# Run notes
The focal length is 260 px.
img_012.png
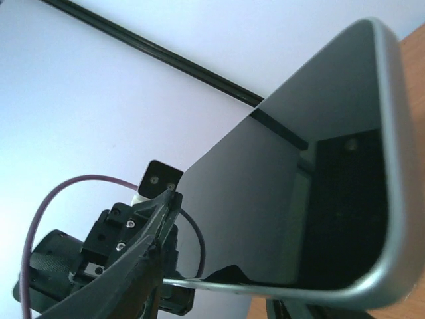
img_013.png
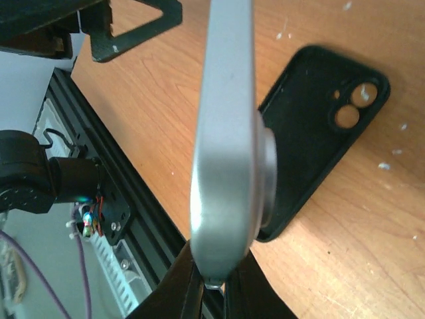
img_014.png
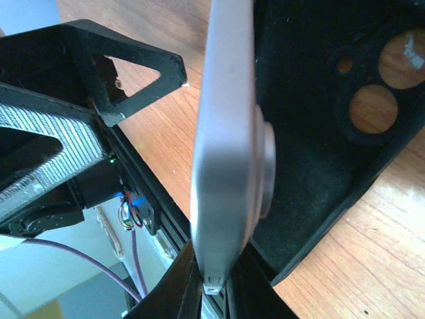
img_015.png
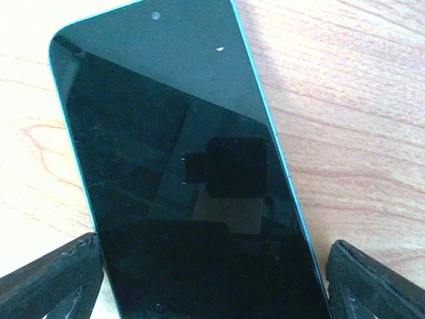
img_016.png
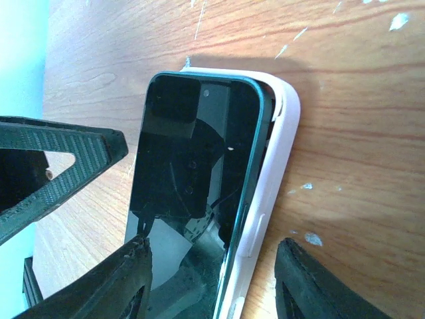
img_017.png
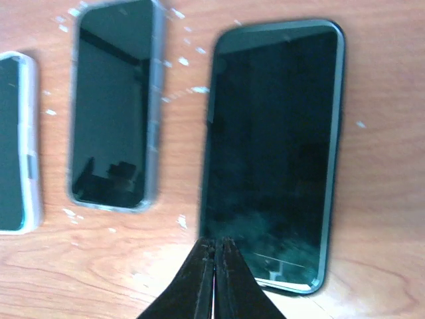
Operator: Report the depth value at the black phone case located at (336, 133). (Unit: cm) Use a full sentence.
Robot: The distance from the camera to the black phone case located at (336, 133) comes out to 13.6 cm.
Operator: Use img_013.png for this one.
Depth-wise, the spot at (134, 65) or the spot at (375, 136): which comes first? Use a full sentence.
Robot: Comparing how far the spot at (134, 65) and the spot at (375, 136) are from the camera, the nearer is the spot at (375, 136).
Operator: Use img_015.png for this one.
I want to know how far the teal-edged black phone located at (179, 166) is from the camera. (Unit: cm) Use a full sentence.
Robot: The teal-edged black phone located at (179, 166) is at a depth of 9.4 cm.
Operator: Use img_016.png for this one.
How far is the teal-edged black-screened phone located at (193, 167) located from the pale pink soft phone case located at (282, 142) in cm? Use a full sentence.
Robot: Taking depth into account, the teal-edged black-screened phone located at (193, 167) and the pale pink soft phone case located at (282, 142) are 4.2 cm apart.
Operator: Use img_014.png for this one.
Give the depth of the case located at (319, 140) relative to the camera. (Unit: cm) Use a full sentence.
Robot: As far as I can tell, the case located at (319, 140) is 10.9 cm from the camera.
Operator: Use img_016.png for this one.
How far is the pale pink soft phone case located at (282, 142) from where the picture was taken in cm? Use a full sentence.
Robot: In camera coordinates, the pale pink soft phone case located at (282, 142) has a depth of 8.9 cm.
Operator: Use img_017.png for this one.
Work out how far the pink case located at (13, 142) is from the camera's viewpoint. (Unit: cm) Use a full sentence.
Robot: The estimated depth of the pink case located at (13, 142) from the camera is 21.2 cm.
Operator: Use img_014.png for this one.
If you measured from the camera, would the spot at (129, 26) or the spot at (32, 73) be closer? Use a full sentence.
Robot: Comparing how far the spot at (129, 26) and the spot at (32, 73) are from the camera, the nearer is the spot at (32, 73).
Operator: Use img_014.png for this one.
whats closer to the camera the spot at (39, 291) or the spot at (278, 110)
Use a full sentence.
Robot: Checking the spot at (39, 291) against the spot at (278, 110), the one with less depth is the spot at (278, 110).
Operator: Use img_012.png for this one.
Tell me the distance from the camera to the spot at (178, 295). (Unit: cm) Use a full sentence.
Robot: The depth at the spot at (178, 295) is 20.0 cm.
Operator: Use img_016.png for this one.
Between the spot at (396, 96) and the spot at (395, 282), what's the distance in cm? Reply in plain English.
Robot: Straight-line distance, the spot at (396, 96) to the spot at (395, 282): 5.3 cm.
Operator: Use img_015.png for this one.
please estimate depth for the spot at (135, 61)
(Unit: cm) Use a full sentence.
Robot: The z-distance from the camera to the spot at (135, 61) is 9.5 cm.
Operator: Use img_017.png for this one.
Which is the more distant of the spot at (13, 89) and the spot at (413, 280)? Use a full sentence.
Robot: Of the spot at (13, 89) and the spot at (413, 280), the one with the larger depth is the spot at (13, 89).
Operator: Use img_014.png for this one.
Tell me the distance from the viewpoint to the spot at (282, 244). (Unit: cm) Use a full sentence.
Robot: In camera coordinates, the spot at (282, 244) has a depth of 15.0 cm.
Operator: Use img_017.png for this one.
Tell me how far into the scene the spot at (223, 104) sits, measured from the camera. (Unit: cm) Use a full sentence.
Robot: The spot at (223, 104) lies at roughly 16.0 cm from the camera.
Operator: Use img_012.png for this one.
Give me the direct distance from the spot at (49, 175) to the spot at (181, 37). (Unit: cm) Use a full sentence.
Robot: A straight line from the spot at (49, 175) to the spot at (181, 37) would be 49.3 cm long.
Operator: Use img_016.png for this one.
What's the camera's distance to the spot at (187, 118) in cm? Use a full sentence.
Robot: The camera sees the spot at (187, 118) at a depth of 11.6 cm.
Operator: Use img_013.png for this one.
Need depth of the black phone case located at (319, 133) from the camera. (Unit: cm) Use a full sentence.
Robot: The camera is separated from the black phone case located at (319, 133) by 19.4 cm.
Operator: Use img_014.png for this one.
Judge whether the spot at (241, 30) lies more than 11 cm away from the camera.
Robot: No.
